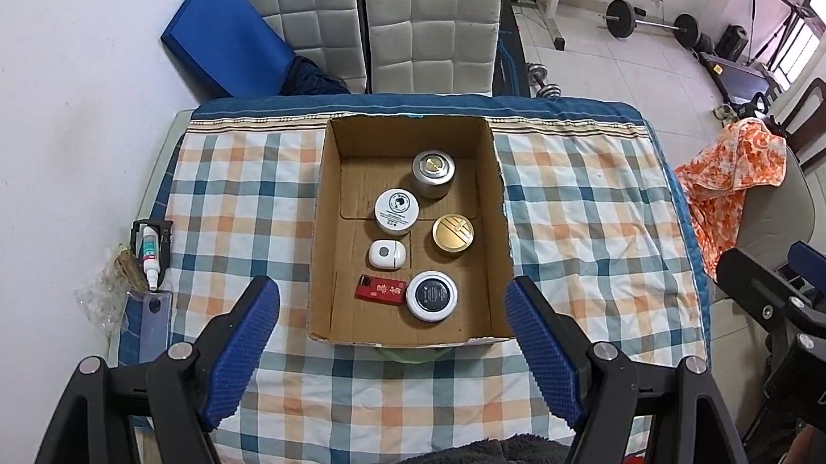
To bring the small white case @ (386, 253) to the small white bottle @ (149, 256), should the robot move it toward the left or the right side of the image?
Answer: left
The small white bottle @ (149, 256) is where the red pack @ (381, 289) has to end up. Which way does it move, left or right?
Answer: left
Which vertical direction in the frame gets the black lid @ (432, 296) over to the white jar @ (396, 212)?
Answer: up
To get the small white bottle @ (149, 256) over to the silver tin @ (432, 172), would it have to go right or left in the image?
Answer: right
